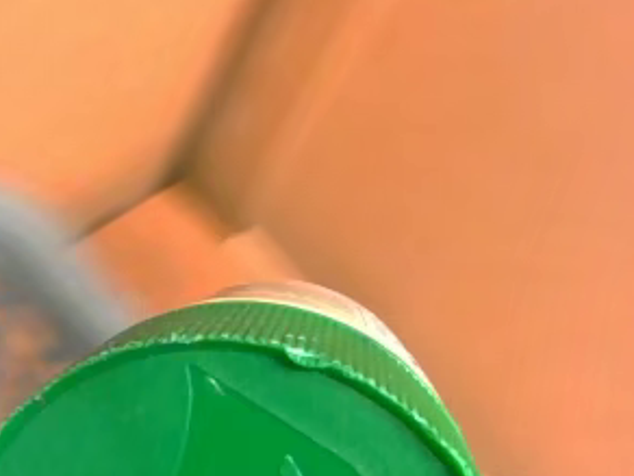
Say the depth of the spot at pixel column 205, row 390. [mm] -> Around 74 millimetres
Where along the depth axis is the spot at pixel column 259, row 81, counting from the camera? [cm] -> Around 66.0 centimetres
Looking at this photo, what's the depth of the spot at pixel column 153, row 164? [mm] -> Around 704 millimetres
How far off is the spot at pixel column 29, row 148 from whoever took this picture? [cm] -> Around 52.5 centimetres
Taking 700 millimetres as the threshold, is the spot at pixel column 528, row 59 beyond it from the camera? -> No
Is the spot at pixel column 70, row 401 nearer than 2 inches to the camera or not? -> No
